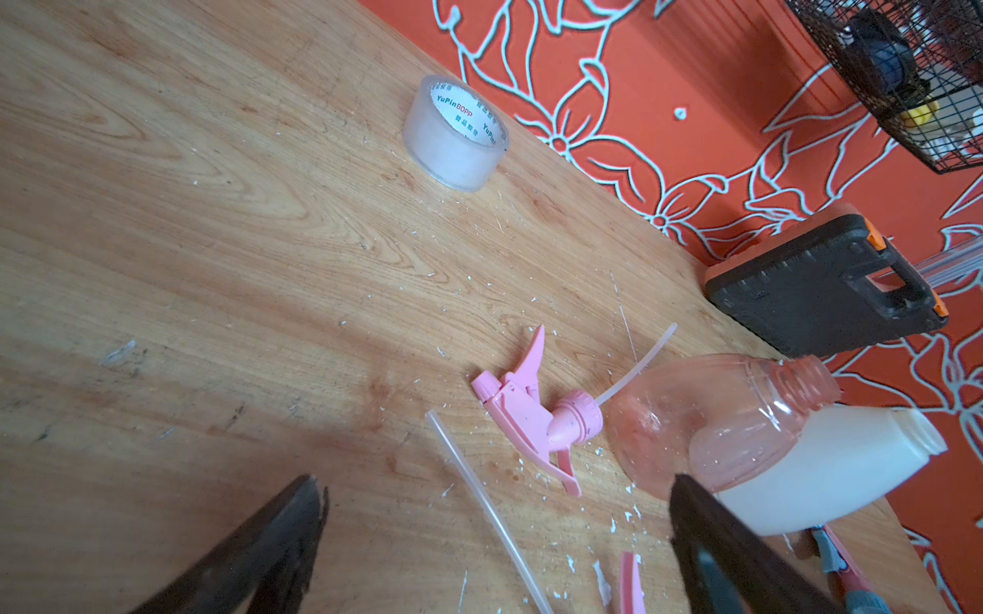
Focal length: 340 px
Operator: In a horizontally flipped copy of this photo, which side would the cream-white bottle seen at 858,451 be on compared with the pink bottle seen at 708,416, right or left?
Robot: left
Operator: Which direction, as seen by the camera, would carry the cream-white bottle seen at 858,451 toward the pink bottle seen at 708,416 rather than away from it: left or right?
Robot: left
